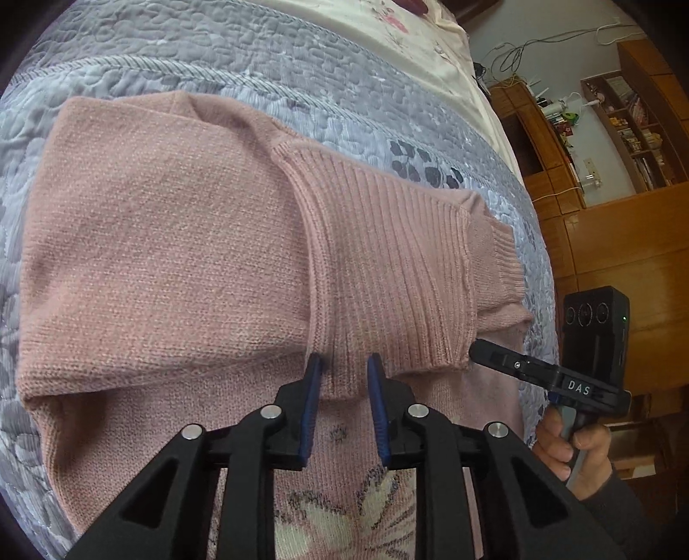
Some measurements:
In the real scene, the spot at (316, 221) and the spot at (432, 243) are separated by 10.8 cm, point to point.
The depth of the spot at (529, 274) minus the depth of the spot at (316, 221) comes out to 28.1 cm.
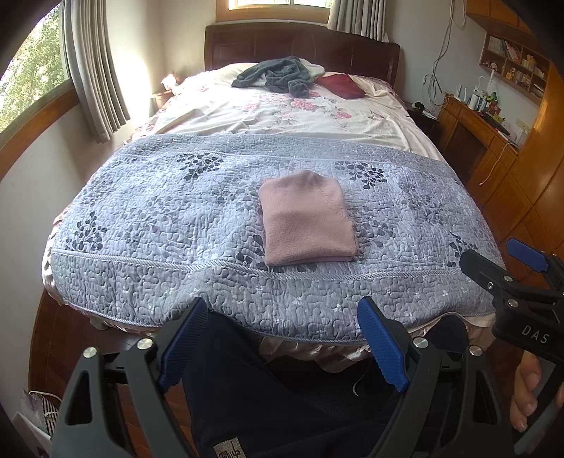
In the real scene, the spot at (318, 316) and the spot at (225, 94) are separated by 140.0 cm, point to point.
The depth of the spot at (428, 215) minus the depth of the spot at (318, 316) comes out to 17.5 cm.
